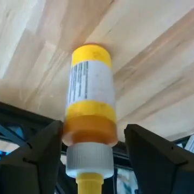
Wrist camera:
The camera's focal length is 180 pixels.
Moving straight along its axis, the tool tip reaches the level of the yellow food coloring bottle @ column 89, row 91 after 0.8 centimeters.
